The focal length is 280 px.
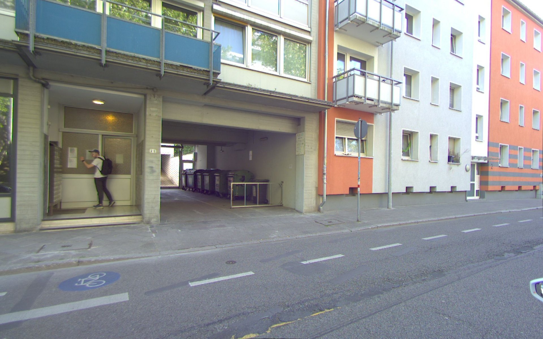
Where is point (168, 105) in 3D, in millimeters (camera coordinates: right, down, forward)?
(-3084, -1862, 8187)

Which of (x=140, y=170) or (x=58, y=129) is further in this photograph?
(x=58, y=129)

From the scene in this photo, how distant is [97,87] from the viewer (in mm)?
7074

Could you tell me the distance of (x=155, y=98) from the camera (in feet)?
24.7

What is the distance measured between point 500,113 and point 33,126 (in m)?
23.7

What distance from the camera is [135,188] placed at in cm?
955

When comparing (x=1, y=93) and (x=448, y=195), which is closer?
(x=1, y=93)

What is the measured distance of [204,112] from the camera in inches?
345

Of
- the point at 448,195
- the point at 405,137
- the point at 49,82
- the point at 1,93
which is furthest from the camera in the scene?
the point at 448,195

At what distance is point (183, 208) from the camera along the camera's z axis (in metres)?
9.77

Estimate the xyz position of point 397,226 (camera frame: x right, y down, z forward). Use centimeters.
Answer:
(367, 158, 824)

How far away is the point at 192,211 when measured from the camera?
29.7 ft

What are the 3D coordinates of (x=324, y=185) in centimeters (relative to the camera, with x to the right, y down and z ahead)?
(188, 49, 1034)

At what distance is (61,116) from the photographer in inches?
336

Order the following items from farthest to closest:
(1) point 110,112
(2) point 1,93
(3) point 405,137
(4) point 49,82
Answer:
1. (3) point 405,137
2. (1) point 110,112
3. (4) point 49,82
4. (2) point 1,93

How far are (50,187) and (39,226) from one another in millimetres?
1061

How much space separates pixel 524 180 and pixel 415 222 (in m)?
16.9

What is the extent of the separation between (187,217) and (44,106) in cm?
439

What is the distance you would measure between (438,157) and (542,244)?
8.61 metres

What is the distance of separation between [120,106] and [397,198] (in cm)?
1182

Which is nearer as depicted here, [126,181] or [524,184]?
[126,181]

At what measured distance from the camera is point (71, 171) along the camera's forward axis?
28.3 ft

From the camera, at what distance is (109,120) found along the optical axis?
9.14 meters
